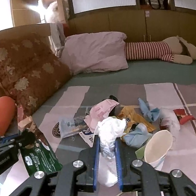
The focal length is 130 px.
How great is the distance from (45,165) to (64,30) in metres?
1.330

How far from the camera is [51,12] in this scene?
115.1 cm

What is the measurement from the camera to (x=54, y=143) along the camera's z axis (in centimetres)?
37.2

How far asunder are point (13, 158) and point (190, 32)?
1.590 m

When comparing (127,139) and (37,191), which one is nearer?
(37,191)

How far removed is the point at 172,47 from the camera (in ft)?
2.831

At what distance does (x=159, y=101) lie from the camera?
460mm

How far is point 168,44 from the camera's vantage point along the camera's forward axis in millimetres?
895

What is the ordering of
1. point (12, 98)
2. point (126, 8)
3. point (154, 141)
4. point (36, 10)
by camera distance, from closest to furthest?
1. point (154, 141)
2. point (12, 98)
3. point (126, 8)
4. point (36, 10)

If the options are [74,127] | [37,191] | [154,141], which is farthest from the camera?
[74,127]

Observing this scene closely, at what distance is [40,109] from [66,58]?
18.58 inches

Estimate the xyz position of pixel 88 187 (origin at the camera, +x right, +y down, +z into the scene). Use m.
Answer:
(-0.006, 0.050, 0.060)

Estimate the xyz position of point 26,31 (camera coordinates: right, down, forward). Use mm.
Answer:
(-475, -439, 676)

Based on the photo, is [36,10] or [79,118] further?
[36,10]

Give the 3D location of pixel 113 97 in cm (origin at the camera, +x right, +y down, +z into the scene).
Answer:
(5.5, -0.4, 44.4)

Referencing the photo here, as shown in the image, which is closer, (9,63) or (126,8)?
(9,63)

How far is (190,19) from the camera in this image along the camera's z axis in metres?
0.927

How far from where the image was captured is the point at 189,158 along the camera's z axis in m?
0.232

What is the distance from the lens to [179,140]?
0.949 ft

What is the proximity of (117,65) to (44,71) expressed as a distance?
458mm

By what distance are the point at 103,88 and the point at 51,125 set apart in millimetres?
309

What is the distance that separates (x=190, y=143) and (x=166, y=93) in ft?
0.907

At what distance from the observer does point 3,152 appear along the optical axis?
3.53 inches
